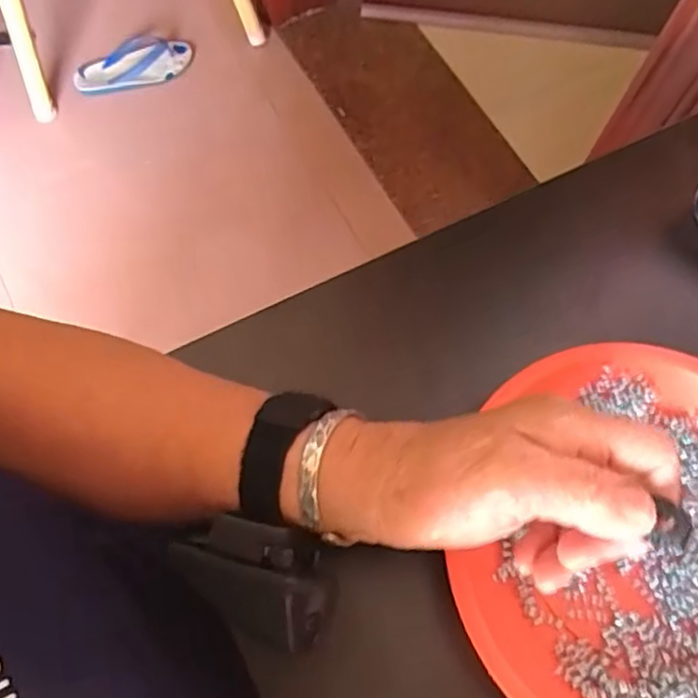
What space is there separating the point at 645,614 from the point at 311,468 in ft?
0.628

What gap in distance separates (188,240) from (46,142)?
0.345 m

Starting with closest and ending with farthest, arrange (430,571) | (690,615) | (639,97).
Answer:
(690,615) → (430,571) → (639,97)

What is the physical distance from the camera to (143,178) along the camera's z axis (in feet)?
4.681

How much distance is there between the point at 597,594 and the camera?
0.327 metres

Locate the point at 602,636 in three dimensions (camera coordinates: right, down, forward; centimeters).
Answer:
(12.2, 13.7, 32.1)

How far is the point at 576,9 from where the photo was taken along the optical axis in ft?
4.843

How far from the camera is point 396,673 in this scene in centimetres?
37.3

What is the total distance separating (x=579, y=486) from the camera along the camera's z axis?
0.737 ft

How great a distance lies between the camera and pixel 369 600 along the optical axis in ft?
1.267

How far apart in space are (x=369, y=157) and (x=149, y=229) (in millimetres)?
521

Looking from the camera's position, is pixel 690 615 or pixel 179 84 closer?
pixel 690 615

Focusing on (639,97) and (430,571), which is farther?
(639,97)

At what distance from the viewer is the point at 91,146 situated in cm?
138.8

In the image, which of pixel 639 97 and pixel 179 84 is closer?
pixel 639 97

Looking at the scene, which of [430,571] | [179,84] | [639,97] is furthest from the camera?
[179,84]

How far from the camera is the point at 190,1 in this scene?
1.439 meters

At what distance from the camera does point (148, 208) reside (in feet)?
4.848

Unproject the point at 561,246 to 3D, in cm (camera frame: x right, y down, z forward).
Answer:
(15.0, -7.3, 46.6)

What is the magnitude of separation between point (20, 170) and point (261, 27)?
0.598m

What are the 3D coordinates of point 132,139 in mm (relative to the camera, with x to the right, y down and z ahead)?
(-455, -445, 1402)

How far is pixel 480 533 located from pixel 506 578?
0.104 metres

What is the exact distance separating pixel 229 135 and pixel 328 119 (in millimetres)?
217
